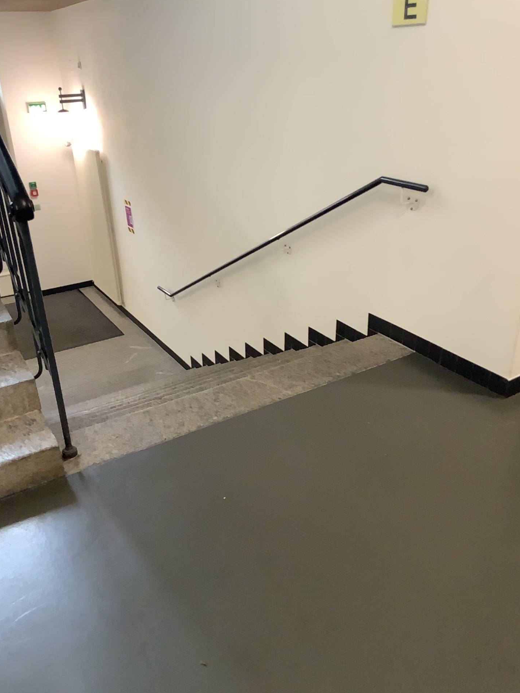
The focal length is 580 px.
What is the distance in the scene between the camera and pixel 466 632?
1.64 m

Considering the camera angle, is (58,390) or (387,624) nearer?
(387,624)

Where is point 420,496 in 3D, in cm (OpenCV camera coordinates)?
(59, 55, 214)

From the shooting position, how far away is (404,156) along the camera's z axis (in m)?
2.88

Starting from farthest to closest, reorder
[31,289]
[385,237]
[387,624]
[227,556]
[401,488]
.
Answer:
[385,237] → [31,289] → [401,488] → [227,556] → [387,624]

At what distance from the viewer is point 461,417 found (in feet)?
8.53

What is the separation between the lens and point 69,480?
227 centimetres

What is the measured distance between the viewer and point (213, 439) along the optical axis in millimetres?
2507

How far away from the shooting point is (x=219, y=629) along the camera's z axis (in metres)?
1.66

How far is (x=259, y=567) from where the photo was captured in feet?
6.10

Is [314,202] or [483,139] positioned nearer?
[483,139]

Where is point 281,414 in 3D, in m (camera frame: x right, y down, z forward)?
(0.10, 0.31, 2.67)

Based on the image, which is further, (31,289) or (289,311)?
(289,311)

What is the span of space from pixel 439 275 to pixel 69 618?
2207 mm

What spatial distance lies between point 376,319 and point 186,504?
5.76 feet

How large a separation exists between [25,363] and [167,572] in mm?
1183

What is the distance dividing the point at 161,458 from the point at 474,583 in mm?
1253

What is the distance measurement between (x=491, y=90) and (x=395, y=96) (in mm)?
566

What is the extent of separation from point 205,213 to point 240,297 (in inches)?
31.6

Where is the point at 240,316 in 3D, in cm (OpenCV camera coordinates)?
(-16, -25, 483)

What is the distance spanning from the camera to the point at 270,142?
3831mm

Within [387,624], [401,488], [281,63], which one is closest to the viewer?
[387,624]

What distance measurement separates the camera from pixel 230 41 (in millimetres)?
3977
